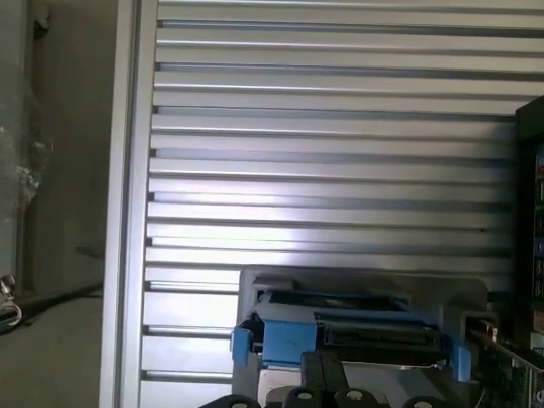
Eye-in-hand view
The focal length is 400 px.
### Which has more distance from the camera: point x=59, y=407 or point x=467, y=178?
Point x=59, y=407.

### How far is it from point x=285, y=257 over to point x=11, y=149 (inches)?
40.3 in.

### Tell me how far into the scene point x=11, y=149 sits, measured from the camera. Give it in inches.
42.1 in.

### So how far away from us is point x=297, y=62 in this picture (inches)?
14.2 in.

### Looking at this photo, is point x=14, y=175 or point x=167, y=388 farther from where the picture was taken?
Point x=14, y=175.

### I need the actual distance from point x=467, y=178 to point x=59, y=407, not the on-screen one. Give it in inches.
52.6 in.

